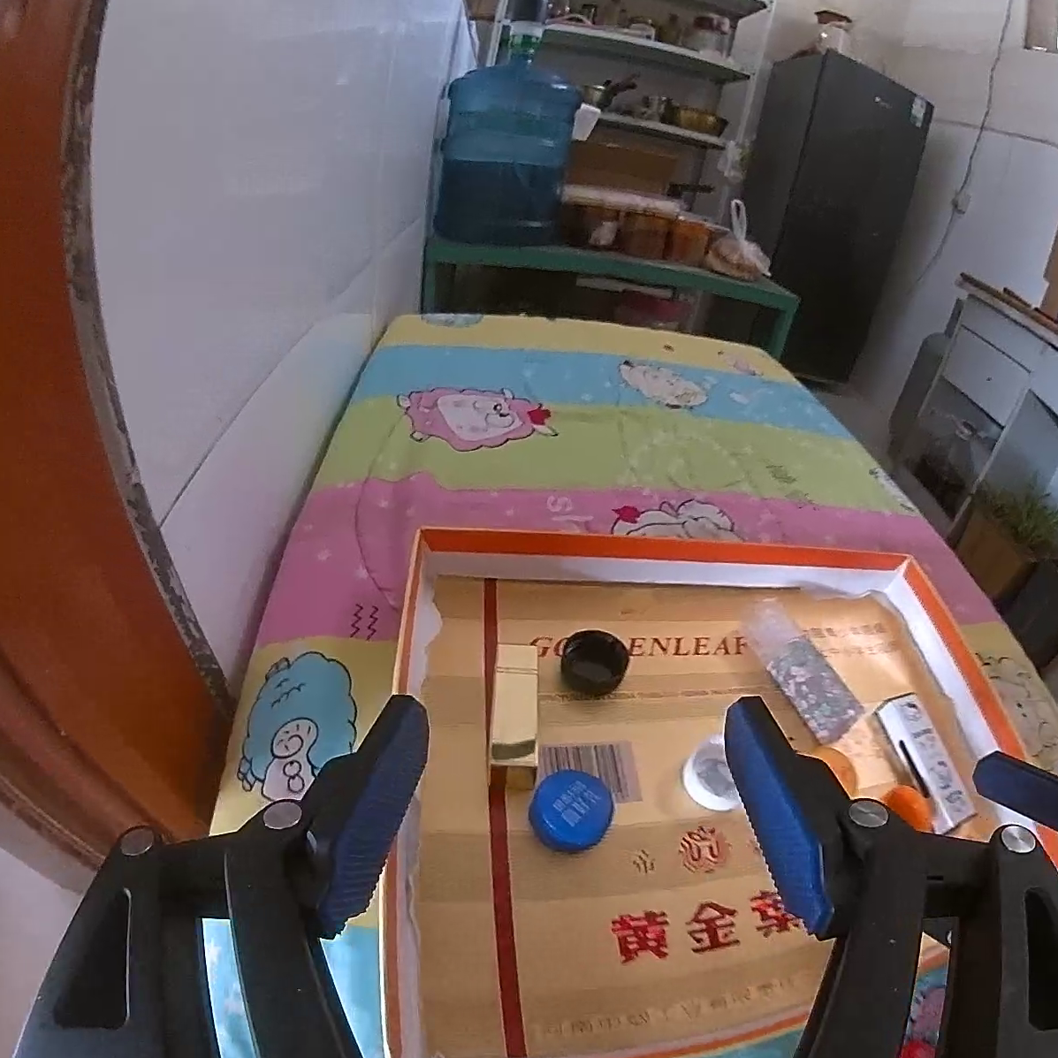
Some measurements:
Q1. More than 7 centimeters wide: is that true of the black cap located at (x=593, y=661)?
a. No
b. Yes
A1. a

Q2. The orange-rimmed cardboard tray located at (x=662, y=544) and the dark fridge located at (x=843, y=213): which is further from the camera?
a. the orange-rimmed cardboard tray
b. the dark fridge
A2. b

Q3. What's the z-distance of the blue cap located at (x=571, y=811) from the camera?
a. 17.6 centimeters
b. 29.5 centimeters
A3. a

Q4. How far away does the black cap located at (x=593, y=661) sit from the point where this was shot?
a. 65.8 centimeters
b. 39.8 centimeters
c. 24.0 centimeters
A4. c

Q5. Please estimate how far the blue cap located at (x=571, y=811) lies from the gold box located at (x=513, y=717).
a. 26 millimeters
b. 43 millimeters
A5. b

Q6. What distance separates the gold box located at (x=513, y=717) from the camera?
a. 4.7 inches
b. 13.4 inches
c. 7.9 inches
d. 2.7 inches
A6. c

